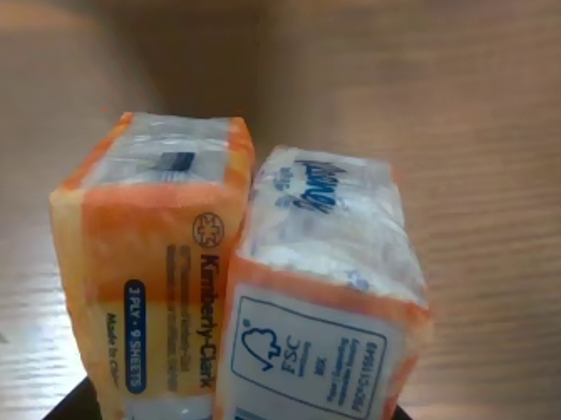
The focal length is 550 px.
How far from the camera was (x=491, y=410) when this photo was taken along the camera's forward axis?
232 millimetres

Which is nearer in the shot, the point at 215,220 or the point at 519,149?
the point at 215,220

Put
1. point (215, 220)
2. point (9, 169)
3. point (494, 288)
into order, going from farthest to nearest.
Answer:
point (494, 288)
point (9, 169)
point (215, 220)

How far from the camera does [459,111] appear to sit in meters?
0.196

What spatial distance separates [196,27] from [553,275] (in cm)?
16.2

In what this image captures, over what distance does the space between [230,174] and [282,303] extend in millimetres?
18

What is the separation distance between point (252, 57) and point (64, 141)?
6.8 cm

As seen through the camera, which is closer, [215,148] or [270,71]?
[215,148]

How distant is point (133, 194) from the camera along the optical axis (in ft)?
0.204

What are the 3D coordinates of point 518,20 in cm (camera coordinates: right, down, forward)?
(7.9, -6.4, 19.1)

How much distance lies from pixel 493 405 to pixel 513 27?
0.146 meters

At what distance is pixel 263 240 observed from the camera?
2.57 inches

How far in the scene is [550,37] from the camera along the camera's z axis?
0.640ft

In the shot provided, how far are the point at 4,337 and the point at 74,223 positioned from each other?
0.498 feet

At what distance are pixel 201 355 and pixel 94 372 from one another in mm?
14

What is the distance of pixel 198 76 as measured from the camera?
0.176 metres

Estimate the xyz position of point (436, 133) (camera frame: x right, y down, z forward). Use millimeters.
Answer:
(53, -27, 196)

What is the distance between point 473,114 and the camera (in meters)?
0.197

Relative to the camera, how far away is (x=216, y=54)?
17.5 centimetres

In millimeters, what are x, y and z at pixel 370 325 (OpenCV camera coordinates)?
(9, 12, 60)

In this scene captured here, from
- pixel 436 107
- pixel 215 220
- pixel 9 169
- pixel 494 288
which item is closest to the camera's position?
pixel 215 220

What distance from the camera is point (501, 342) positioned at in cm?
22.4

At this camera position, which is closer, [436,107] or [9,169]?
[9,169]
